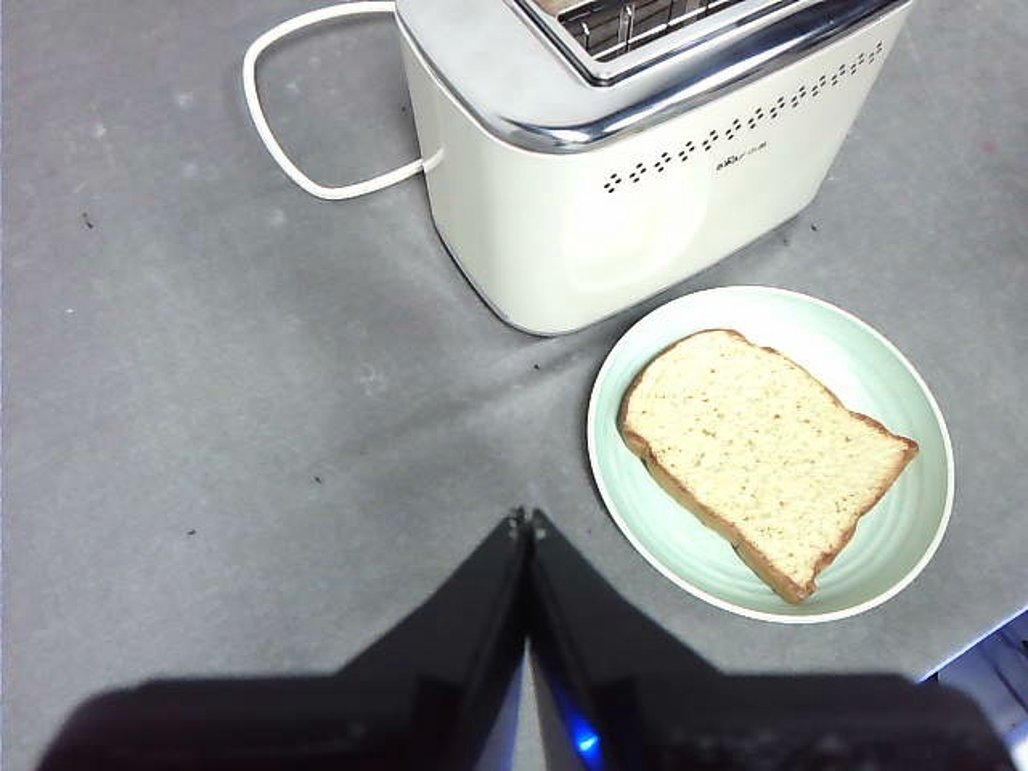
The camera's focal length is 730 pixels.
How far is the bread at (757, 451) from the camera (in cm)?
38.7
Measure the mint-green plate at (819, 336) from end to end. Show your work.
True size ≈ 19.9 cm
Endpoints: (640, 322), (904, 587)
Size in the image = √((904 - 640)² + (587 - 322)²) = 374 px
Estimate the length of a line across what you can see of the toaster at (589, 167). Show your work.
True size ≈ 36.5 cm
Endpoints: (283, 167), (828, 167)
Size in the image = 828 - 283 = 545 px
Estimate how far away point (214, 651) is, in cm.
38.7
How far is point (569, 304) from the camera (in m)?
0.421
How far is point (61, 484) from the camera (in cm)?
42.9
